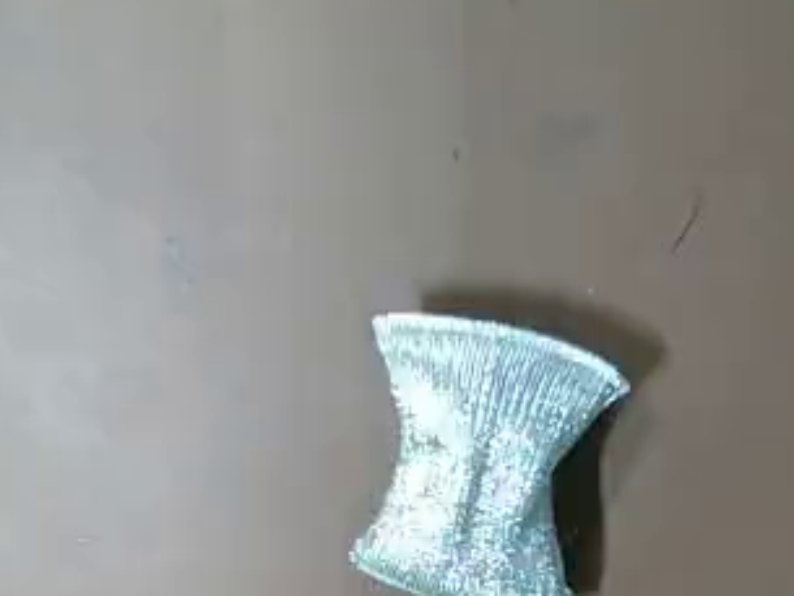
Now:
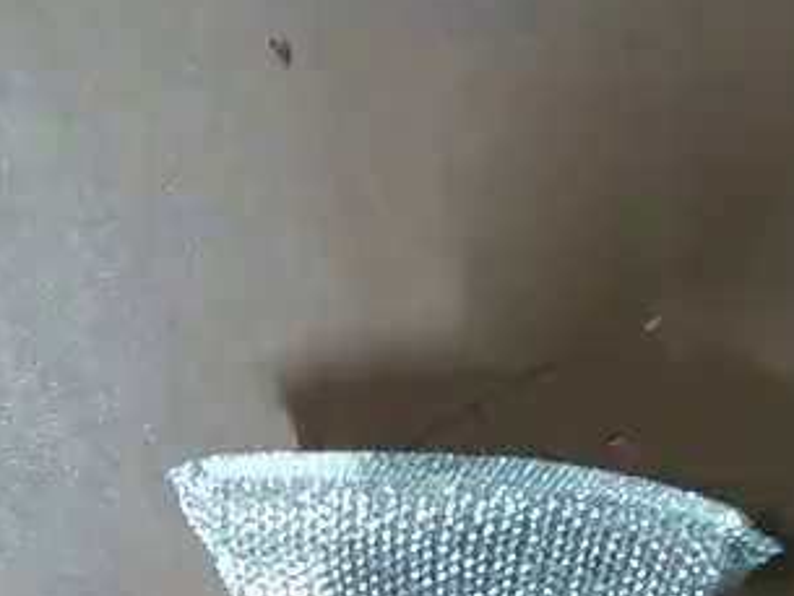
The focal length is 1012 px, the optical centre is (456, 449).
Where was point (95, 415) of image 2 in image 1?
[331, 297]
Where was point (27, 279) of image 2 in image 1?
[319, 229]
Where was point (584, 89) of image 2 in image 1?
[574, 186]
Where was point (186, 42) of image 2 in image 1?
[417, 142]
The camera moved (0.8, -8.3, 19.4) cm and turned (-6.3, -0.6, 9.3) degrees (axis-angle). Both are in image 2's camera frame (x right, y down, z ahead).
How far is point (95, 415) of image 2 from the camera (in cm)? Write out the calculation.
In image 1: (331, 297)
Lens distortion: small
Without the rotation = (331, 297) rotated by (6.3, 0.6, -9.3) degrees = (307, 204)
Shift in x = 307 − 95 = 212 px
Pixels from centre = 307 − 456 = -149 px
Depth = (focal length × move right − pixels from centre × move ahead) / shift = (1012 × 0.8 − (-149) × 19.4) / 212 = (809.6 − (-2890.6)) / 212 = 3700.2 / 212 = 17.5 cm
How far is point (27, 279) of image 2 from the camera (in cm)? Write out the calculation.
In image 1: (319, 229)
Lens distortion: small
Without the rotation = (319, 229) rotated by (6.3, 0.6, -9.3) degrees = (282, 135)
Shift in x = 282 − 27 = 255 px
Pixels from centre = 282 − 456 = -174 px
Depth = (focal length × move right − pixels from centre × move ahead) / shift = (1012 × 0.8 − (-174) × 19.4) / 255 = (809.6 − (-3375.6)) / 255 = 4185.2 / 255 = 16.4 cm
